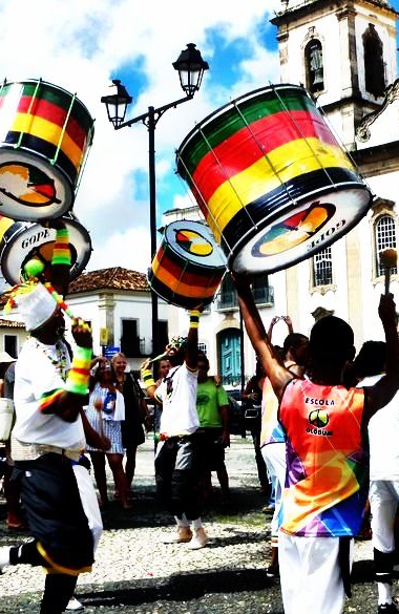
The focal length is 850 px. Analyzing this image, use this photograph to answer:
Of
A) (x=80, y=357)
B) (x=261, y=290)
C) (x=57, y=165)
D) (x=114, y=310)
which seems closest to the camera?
(x=80, y=357)

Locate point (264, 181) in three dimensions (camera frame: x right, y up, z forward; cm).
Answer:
(33, 65, 433)

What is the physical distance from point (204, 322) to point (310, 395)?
3434 cm

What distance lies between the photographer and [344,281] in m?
32.4

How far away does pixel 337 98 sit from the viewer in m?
33.7

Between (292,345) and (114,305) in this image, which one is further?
(114,305)

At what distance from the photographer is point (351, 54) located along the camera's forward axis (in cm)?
3347

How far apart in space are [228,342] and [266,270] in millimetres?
32533

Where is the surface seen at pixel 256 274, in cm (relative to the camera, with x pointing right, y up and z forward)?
(31, 18, 462)

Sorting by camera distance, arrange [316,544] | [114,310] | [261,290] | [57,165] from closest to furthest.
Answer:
[316,544] → [57,165] → [261,290] → [114,310]

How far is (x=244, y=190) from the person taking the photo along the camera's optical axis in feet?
14.3

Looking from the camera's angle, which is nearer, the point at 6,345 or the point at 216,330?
the point at 216,330

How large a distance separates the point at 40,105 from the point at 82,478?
7.46ft

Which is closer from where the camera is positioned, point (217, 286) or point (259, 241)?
point (259, 241)

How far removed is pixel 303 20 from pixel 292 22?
56 cm

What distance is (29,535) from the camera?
8.07 metres

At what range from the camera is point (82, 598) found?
5712 mm

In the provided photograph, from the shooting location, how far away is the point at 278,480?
20.5 ft

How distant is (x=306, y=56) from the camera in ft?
114

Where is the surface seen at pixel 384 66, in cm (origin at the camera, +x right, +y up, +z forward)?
(781, 1014, 3556)

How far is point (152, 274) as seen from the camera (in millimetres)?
8159

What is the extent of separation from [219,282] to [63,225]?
2308 millimetres

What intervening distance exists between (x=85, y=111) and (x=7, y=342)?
151 ft
